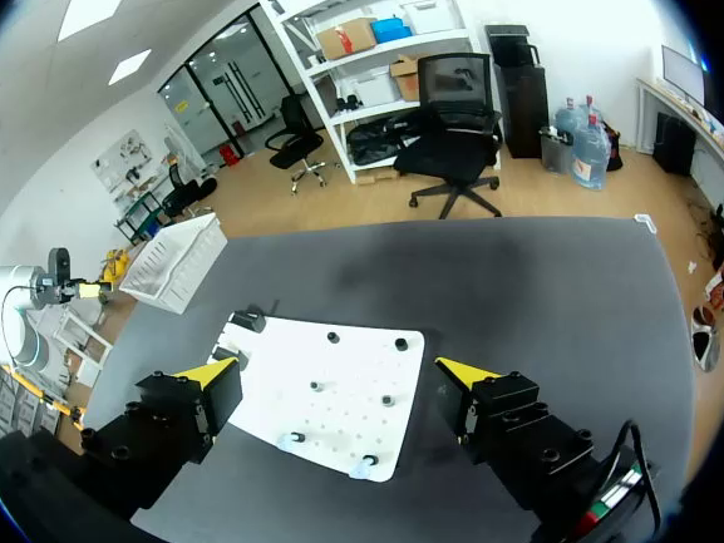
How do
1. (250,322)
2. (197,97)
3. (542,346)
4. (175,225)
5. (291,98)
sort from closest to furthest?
1. (542,346)
2. (250,322)
3. (175,225)
4. (291,98)
5. (197,97)

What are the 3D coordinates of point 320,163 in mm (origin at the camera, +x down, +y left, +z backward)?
(-1047, 391, -2405)

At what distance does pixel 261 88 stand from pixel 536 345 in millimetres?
4316

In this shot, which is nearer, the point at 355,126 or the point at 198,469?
the point at 198,469

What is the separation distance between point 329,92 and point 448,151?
1.290m

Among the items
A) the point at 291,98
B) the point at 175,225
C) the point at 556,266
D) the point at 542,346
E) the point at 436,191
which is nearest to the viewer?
the point at 542,346

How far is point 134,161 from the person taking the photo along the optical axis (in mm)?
2889

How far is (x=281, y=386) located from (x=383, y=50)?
5.613 feet

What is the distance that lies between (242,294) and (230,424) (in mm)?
229

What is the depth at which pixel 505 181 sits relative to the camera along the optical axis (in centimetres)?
150.3

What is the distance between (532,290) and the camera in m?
0.259

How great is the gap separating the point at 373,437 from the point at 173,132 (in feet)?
17.785

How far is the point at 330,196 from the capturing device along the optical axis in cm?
205.3

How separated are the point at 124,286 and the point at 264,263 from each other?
0.490 m

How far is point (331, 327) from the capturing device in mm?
315

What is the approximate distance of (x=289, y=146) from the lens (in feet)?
6.760

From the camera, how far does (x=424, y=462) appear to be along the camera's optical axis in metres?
0.188

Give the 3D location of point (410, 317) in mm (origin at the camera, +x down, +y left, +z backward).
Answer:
(52, -56, -296)

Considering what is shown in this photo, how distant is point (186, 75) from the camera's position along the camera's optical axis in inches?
108.91

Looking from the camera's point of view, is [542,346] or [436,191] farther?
[436,191]

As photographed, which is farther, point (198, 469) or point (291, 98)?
point (291, 98)

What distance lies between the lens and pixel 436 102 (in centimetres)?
127.0

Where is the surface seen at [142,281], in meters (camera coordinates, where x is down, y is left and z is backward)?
(0.030, 0.637, -0.580)
